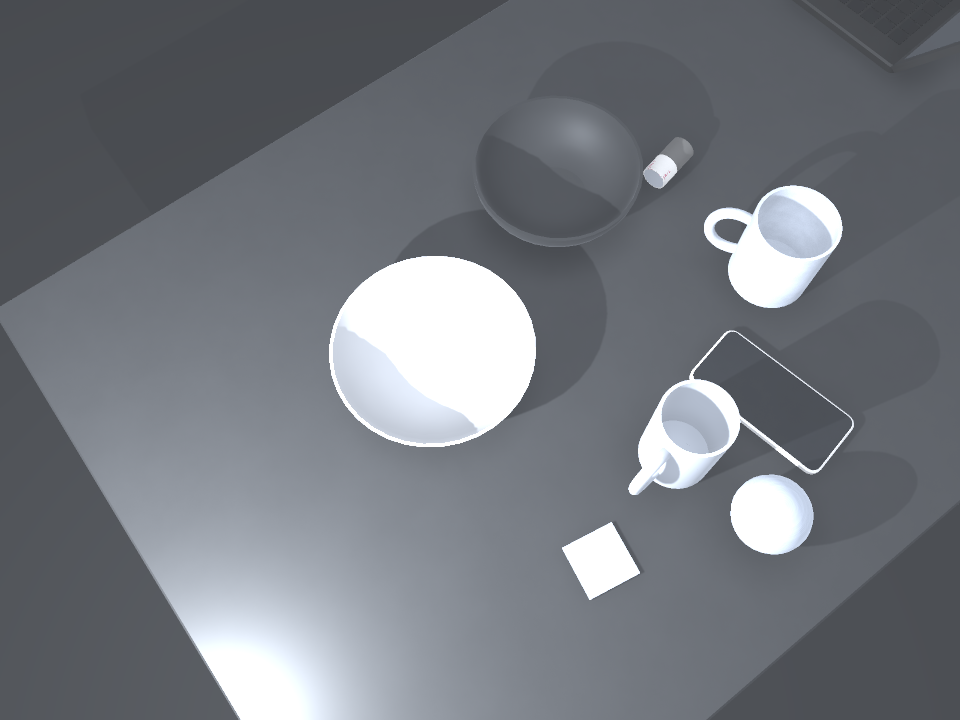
Prompt: what is distance of the battery located at <668, 162> to the camera
A rough figure will do. Reply in plain English.
Response: I'd say 90 centimetres.

Prompt: what is distance of the spot at pixel <46, 286> to the camera
A rough figure will do. Reply in plain English.
Response: I'd say 88 centimetres.

Prompt: what is distance of the mug located at <693, 429> to the camera
A rough figure will do. Reply in plain English.
Response: I'd say 82 centimetres.

Prompt: what is distance of the ball located at <771, 514> to the camera
A rough figure will do. Reply in plain English.
Response: I'd say 73 centimetres.

Prompt: what is distance of the spot at pixel <794, 242> to the camera
A rough figure will do. Reply in plain English.
Response: I'd say 87 centimetres.

Prompt: what is distance of the spot at pixel <61, 153> to the camera
A rough figure will do. Reply in plain English.
Response: I'd say 185 centimetres.

Prompt: depth from camera for the spot at pixel <471, 268>
A rough figure will do. Reply in plain English.
Response: Maybe 82 centimetres.

